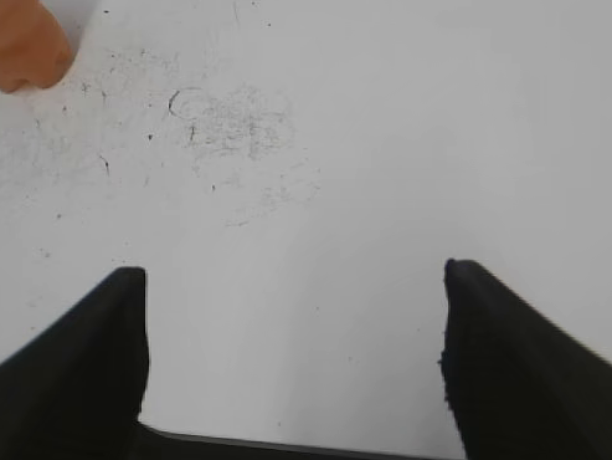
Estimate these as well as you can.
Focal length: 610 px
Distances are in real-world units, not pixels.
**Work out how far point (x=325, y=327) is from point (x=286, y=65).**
They're about 0.204 m apart.

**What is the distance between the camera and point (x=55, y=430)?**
I'd say 0.079 m.

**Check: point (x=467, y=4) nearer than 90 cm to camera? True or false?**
True

